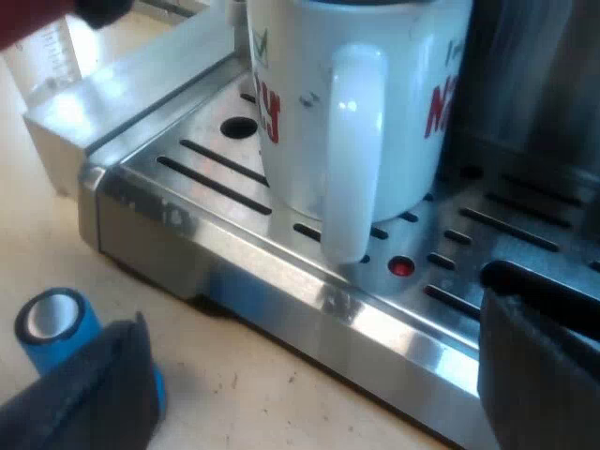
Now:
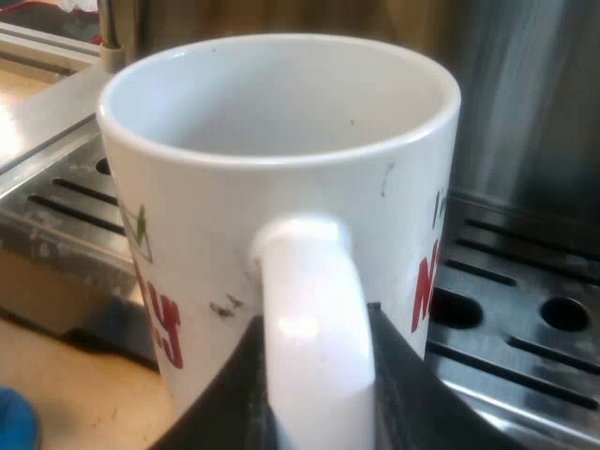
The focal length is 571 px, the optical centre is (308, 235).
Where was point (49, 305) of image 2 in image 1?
[176, 270]
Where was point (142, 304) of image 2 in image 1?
[270, 284]
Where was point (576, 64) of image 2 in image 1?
out of view
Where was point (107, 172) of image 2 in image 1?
[229, 133]
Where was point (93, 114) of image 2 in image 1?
[213, 66]
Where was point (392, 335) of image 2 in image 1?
on the gripper
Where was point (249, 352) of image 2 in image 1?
on the gripper
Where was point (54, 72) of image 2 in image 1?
[170, 12]
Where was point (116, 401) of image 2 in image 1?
[235, 368]
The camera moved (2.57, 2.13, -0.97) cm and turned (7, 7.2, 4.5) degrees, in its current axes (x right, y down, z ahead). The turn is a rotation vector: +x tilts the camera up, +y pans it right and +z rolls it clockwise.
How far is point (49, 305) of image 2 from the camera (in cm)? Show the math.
In image 1: (176, 270)
Lens distortion: small
With the camera's turn undone = (176, 270) rotated by (-7, -7.2, -4.5) degrees = (101, 357)
Shift in x = 101 - 49 = 52 px
Pixels from centre = 101 - 308 = -207 px
Depth = (focal length * move right - pixels from centre * move ahead) / shift = (571 * 2.57 - (-207) * (-0.97)) / 52 = (1467.47 - 200.79) / 52 = 1266.68 / 52 = 24.4 cm
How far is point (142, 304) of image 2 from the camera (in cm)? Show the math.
In image 1: (270, 284)
Lens distortion: small
With the camera's turn undone = (270, 284) rotated by (-7, -7.2, -4.5) degrees = (202, 363)
Shift in x = 202 - 142 = 60 px
Pixels from centre = 202 - 308 = -106 px
Depth = (focal length * move right - pixels from centre * move ahead) / shift = (571 * 2.57 - (-106) * (-0.97)) / 60 = (1467.47 - 102.82) / 60 = 1364.65 / 60 = 22.7 cm
